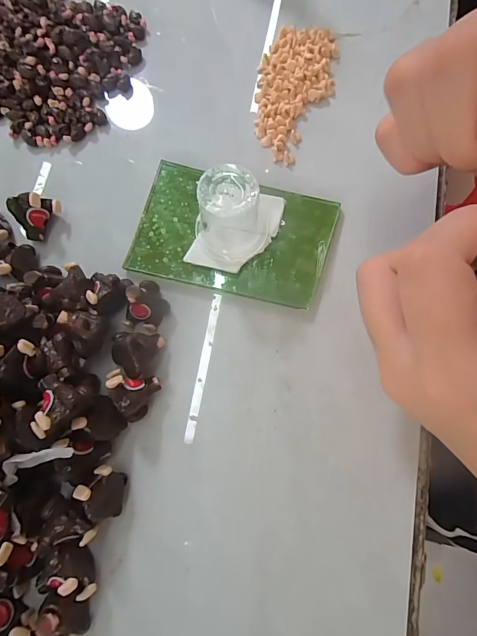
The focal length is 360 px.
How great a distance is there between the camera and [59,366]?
6.32 inches

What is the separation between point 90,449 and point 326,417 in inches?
4.43

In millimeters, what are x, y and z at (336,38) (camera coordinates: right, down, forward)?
(62, -177, 226)

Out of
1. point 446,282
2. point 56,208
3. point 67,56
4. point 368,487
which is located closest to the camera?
point 446,282

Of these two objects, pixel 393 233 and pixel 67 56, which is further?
pixel 67 56

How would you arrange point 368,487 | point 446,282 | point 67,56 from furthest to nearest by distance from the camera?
1. point 67,56
2. point 368,487
3. point 446,282

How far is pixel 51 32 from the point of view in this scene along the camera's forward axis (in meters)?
0.22

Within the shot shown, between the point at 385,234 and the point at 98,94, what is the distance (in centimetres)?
19.2

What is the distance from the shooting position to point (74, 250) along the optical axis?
20.0 centimetres

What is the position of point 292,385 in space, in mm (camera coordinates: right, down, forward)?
(27, 34, 180)

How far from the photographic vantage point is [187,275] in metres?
0.19

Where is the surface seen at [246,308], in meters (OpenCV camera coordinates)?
(0.004, -0.005, 0.190)

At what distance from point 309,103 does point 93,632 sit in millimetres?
294

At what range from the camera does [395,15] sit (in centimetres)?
23.0

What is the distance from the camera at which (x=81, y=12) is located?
22.6 cm

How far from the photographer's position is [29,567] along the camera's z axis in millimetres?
154

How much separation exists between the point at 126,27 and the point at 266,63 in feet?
0.31

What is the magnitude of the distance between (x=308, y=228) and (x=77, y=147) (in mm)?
147

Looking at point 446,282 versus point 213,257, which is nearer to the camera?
point 446,282

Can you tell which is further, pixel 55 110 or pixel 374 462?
pixel 55 110

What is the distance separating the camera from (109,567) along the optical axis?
0.16 meters

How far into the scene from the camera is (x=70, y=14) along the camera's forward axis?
0.730ft

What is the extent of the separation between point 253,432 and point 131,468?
61mm
